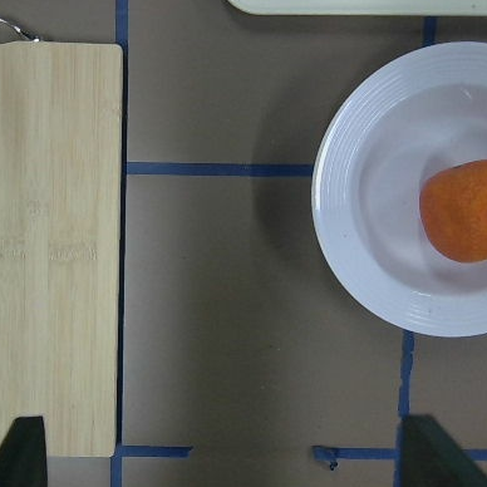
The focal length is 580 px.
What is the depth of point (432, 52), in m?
0.422
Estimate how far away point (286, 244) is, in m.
0.469
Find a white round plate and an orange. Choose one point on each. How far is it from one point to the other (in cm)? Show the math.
White round plate: pixel (447, 106), depth ~ 44.0 cm
Orange: pixel (477, 216), depth ~ 39.8 cm
Gap across the image ~ 8.4 cm
Depth gap = 44.0 - 39.8 = 4.2 cm
Distance = sqrt(gap across the image**2 + depth gap**2) = sqrt(8.4**2 + 4.2**2) = 9.4 cm
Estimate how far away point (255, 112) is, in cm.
45.7
